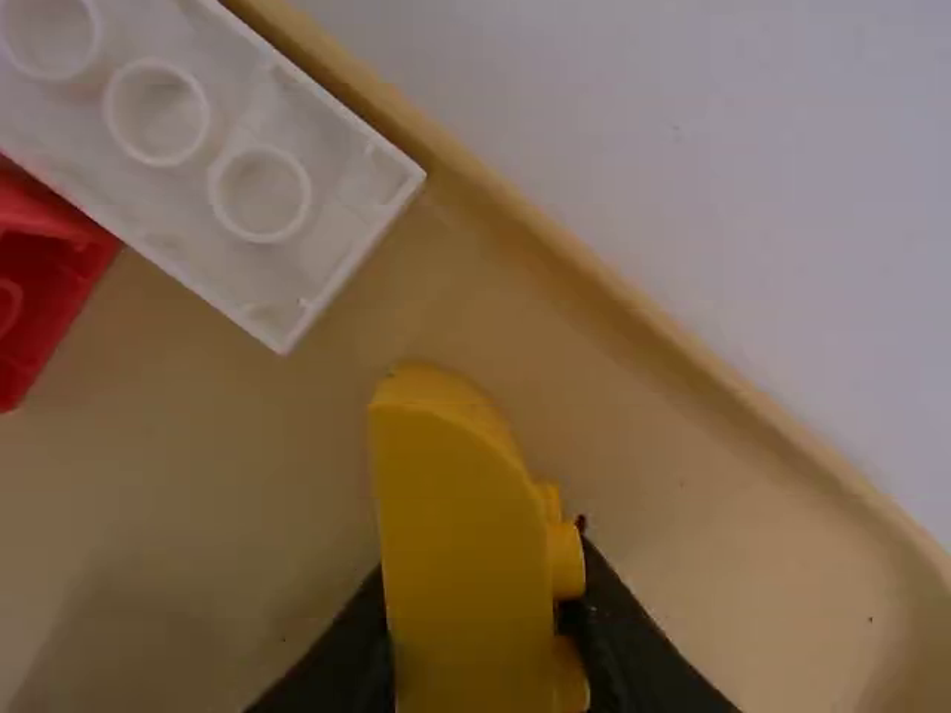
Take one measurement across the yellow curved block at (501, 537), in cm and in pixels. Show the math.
Actual span ≈ 2.4 cm
Edges: (382, 549), (574, 530)
Apparent span = √((574 - 382)² + (549 - 530)²) = 193 px
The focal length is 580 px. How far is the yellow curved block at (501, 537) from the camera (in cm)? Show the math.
Depth = focal length × actual span / apparent span = 580 × 2.4 / 193 = 7.2 cm
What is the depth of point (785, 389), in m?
0.104
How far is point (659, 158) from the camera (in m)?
0.097
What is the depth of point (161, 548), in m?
0.094
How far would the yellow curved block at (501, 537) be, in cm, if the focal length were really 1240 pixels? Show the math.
Depth = focal length × actual span / apparent span = 1240 × 2.4 / 193 = 15.4 cm
